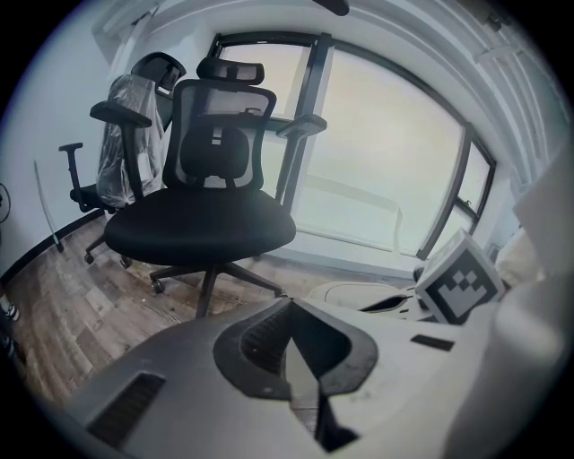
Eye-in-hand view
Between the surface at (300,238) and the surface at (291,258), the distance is 22 centimetres.
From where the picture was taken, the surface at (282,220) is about 38 centimetres away.
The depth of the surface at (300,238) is 110 centimetres.
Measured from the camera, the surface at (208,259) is 26 centimetres away.
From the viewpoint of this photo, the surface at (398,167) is 91 centimetres away.
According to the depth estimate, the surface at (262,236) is 32 centimetres from the camera.
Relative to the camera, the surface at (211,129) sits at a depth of 49 centimetres.
